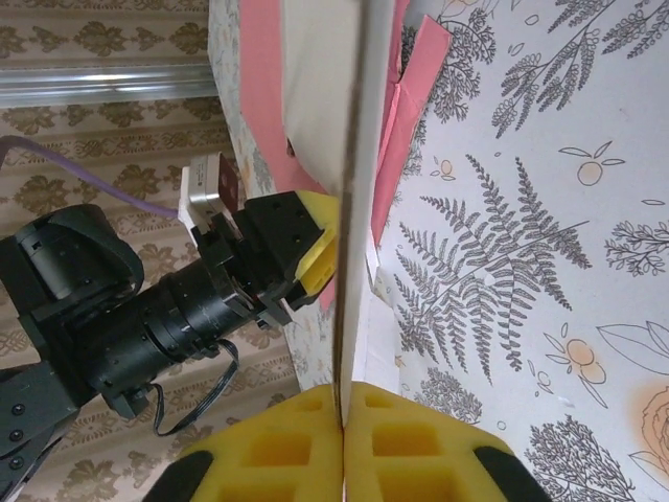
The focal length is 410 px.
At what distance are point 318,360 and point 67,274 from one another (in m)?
0.28

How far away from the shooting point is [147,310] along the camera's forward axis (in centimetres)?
25.9

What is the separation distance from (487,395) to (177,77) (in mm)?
737

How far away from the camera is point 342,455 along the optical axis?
0.211ft

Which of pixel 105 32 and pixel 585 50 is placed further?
pixel 105 32

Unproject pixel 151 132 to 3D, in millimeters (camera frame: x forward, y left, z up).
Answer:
(704, 324, 205)

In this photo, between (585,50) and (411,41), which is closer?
(585,50)

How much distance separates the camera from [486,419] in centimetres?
21.1

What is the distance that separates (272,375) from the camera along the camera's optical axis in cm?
64.2

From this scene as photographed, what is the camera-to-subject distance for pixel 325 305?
0.39 m

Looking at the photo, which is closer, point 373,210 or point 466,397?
point 466,397

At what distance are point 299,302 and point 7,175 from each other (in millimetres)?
586

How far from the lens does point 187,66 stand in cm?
72.3

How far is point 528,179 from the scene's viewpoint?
158 millimetres

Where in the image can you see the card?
(353,157)

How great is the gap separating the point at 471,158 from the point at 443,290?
0.07 metres

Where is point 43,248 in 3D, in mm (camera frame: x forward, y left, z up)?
(246, 179, 1)

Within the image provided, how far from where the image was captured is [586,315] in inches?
5.79
